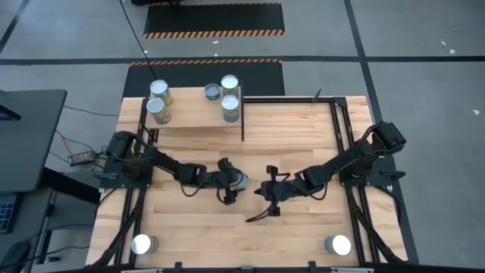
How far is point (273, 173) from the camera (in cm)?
88.5
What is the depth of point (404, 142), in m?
0.669
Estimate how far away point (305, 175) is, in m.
0.787
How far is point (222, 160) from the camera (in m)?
0.964
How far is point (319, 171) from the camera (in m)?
0.757
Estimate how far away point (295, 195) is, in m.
0.760
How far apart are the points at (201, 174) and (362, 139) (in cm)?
52.3
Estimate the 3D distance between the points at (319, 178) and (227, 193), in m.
0.345
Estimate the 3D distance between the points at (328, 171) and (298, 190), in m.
0.111
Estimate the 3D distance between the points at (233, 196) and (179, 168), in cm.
23.3
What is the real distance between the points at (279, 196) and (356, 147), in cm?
26.9
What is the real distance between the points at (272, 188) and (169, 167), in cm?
34.5
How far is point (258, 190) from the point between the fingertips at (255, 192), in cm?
2.7
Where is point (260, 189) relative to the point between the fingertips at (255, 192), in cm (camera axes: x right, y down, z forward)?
1.9, -1.5, -2.6
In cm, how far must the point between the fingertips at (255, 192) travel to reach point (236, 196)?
7.9
